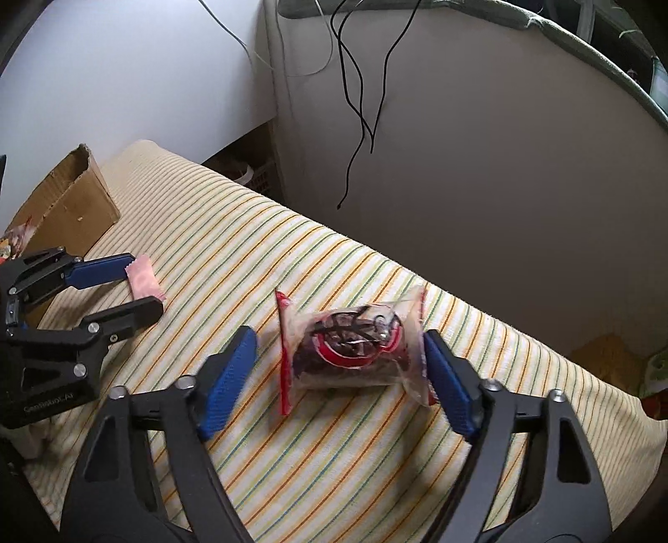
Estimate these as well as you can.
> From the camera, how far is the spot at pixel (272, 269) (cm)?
14.2 centimetres
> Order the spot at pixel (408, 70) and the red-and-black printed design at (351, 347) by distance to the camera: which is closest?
the red-and-black printed design at (351, 347)
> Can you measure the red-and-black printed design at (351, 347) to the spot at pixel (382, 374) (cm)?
1.8 centimetres
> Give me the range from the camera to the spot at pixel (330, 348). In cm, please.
8.7 centimetres
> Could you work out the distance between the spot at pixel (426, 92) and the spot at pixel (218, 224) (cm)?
34.4 centimetres
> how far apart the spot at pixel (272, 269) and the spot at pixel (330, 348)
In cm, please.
7.0 centimetres
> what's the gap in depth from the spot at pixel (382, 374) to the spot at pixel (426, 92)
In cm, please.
21.3 centimetres
